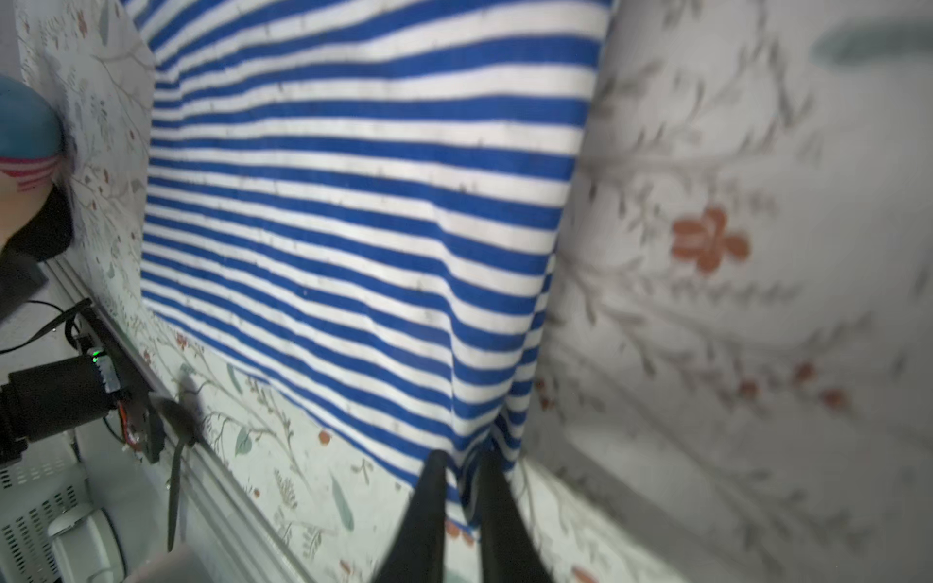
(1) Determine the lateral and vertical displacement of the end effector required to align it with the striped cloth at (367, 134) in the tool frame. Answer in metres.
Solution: It's 0.028 metres left and 0.082 metres up in the gripper's frame.
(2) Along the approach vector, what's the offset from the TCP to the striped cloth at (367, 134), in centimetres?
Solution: Around 3.9 centimetres to go.
